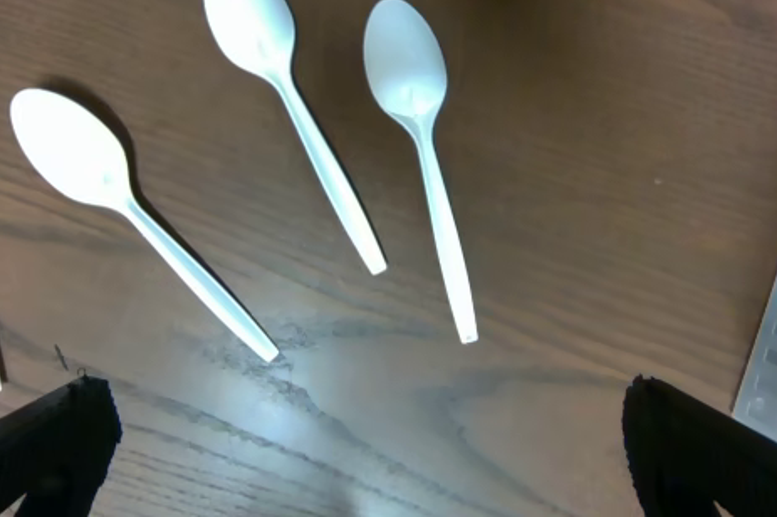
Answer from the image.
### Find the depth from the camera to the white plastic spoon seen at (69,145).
approximately 25.5 cm

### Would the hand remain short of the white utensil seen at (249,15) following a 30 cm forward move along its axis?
no

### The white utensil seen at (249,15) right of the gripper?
no

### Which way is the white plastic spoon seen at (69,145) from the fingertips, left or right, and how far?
13.8 cm left

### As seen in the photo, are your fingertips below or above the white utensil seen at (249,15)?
below

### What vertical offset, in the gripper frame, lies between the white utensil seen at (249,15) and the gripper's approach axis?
4.4 cm up

